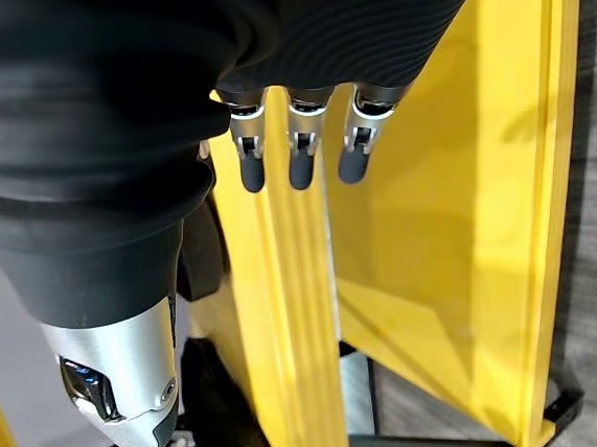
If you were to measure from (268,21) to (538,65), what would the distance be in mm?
393

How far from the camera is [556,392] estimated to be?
512 mm

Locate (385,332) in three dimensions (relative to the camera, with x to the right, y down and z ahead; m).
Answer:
(0.163, 0.206, 0.616)

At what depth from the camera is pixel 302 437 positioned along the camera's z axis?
0.975 ft

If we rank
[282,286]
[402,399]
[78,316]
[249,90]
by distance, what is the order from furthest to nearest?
[402,399], [282,286], [249,90], [78,316]

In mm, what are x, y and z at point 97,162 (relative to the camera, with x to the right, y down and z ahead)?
(-29, -9, 47)

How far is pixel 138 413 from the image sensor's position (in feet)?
0.28

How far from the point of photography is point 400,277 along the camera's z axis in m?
0.55

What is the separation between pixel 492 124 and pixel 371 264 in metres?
0.30

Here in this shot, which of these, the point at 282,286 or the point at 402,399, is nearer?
the point at 282,286

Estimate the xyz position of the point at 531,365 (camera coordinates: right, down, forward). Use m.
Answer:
(0.284, 0.173, 0.406)

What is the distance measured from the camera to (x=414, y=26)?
73 millimetres

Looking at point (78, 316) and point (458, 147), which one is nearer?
point (78, 316)

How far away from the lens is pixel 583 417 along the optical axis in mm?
487

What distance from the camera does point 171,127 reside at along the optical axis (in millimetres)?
52

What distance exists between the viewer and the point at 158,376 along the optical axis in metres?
0.08

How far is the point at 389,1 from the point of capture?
0.212ft

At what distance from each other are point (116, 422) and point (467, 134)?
445mm

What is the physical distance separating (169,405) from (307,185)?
0.13 m

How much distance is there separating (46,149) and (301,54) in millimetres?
53

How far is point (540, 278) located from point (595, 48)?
265 mm

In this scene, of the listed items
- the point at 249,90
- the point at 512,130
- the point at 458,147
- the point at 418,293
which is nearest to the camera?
the point at 249,90

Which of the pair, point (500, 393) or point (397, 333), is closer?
point (500, 393)
